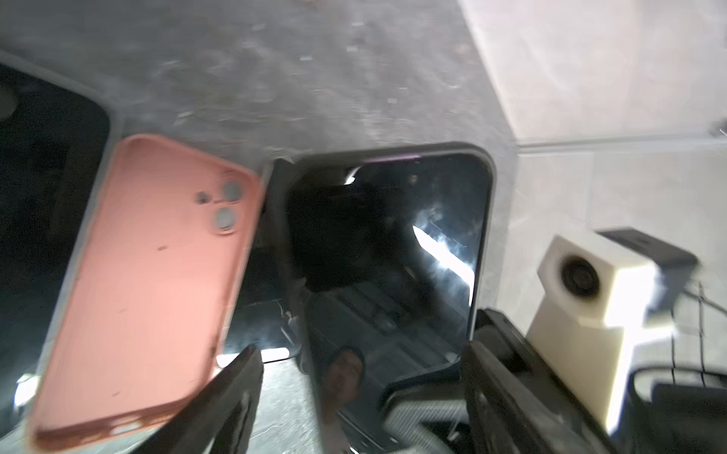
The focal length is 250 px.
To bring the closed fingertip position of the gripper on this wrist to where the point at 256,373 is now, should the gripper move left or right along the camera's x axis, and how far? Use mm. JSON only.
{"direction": "left", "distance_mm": 39}

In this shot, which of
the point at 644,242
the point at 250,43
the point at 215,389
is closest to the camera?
the point at 215,389

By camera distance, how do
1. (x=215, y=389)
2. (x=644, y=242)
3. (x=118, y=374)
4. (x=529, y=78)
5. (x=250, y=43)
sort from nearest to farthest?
(x=215, y=389)
(x=644, y=242)
(x=118, y=374)
(x=250, y=43)
(x=529, y=78)

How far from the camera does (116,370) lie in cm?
13.5

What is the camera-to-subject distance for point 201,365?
0.165 meters

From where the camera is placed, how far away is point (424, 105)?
347 mm

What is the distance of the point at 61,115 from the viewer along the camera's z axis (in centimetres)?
11.2

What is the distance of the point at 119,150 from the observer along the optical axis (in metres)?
0.128

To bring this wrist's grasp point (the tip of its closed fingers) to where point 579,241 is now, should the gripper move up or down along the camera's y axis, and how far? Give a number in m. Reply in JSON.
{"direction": "up", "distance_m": 0.039}

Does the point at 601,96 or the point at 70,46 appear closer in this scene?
the point at 70,46

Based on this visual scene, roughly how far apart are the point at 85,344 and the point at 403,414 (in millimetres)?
158

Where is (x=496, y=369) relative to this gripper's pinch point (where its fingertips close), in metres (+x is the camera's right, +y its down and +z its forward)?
(0.039, -0.009, -0.020)

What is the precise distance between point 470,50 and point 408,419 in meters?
0.510

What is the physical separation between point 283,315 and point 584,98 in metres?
0.768

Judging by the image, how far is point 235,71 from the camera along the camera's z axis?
169 millimetres

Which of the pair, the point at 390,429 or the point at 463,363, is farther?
the point at 390,429

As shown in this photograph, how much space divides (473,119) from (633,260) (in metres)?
0.432

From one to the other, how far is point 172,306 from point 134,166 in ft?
0.252

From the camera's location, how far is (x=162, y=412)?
0.152 meters

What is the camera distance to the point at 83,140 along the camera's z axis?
11.7 centimetres

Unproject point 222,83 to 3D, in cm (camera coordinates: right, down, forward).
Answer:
(-9.1, -7.9, 16.4)

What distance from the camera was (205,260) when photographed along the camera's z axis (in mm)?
161

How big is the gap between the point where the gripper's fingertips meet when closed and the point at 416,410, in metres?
0.044

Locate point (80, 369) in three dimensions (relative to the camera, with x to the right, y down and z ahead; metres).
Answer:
(-0.140, 0.072, 0.126)

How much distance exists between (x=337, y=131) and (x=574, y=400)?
0.235 meters

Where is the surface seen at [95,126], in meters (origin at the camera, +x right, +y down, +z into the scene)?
(-0.126, -0.039, 0.119)
